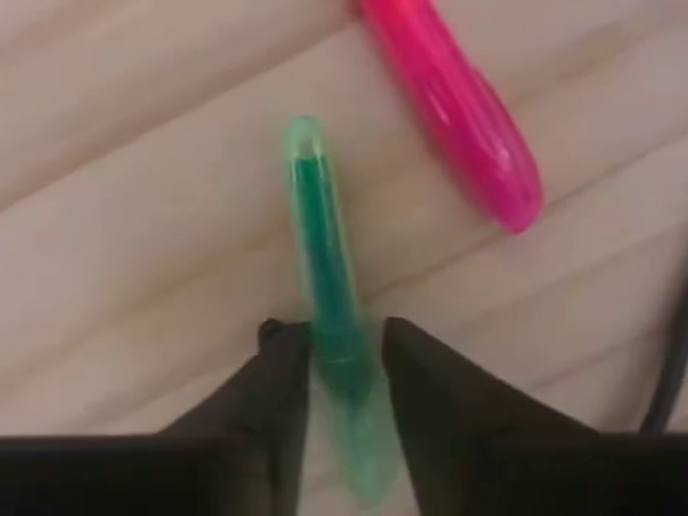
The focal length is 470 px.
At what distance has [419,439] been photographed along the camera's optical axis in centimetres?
8.5

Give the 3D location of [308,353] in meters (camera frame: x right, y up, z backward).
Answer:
(-0.007, -0.019, -0.092)

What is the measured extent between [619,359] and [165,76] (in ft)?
0.376

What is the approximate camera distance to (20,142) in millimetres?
92

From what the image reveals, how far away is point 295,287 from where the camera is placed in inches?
3.97

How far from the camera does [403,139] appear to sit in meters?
0.095

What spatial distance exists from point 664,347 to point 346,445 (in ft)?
0.242

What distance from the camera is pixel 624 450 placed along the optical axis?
0.040 metres

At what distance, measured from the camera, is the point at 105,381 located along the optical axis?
104mm

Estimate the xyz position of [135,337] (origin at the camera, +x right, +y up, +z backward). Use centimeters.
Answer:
(-4.8, -1.8, -10.2)

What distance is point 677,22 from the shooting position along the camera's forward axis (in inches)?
3.65

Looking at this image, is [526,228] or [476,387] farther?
[526,228]

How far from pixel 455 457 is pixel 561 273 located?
0.051m

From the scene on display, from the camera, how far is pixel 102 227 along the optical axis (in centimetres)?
9.6

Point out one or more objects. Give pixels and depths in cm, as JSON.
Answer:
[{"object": "pink marker", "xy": [453, 105], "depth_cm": 8.6}, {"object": "green marker", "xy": [327, 273], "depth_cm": 9.5}]

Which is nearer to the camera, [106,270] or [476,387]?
[476,387]

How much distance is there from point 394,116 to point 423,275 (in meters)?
0.034
